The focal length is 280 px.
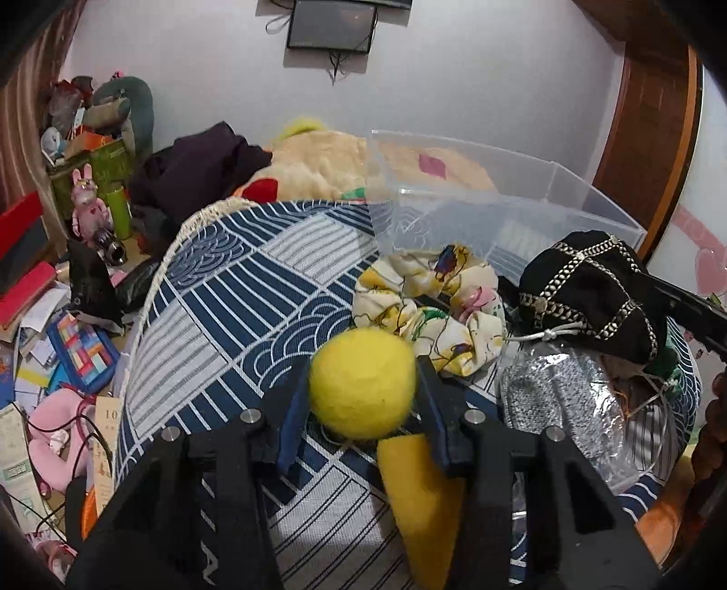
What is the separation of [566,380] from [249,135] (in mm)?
1545

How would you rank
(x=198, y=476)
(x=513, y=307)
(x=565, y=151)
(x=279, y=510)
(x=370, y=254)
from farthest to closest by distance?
(x=565, y=151) > (x=370, y=254) > (x=513, y=307) > (x=279, y=510) > (x=198, y=476)

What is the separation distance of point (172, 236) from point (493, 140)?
5.575 ft

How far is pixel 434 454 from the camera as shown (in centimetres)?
7.3

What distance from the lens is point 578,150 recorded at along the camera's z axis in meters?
1.419

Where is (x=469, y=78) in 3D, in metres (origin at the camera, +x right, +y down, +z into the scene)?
(0.578, -1.176, 1.105)

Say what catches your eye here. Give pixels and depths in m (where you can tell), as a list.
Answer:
- floral scrunchie [427,304]
- bin [500,204]: 0.134 m
- yellow felt toy [364,384]: 0.095 m
- cap [586,291]: 0.123 m
- clear bag [559,404]

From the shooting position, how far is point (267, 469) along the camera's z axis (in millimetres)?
63

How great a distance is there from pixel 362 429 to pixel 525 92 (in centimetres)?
191.9

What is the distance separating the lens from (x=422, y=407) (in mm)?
94

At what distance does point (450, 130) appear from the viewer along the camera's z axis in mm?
1325

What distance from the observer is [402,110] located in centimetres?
122.6

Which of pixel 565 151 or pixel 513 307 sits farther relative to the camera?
pixel 565 151

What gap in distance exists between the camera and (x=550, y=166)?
262 millimetres

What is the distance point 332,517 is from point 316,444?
0.034m

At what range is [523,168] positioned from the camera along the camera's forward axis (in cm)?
26.7

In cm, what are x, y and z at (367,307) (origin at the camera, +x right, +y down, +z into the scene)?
(0.2, 0.7, 14.4)

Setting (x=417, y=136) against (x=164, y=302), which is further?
(x=417, y=136)
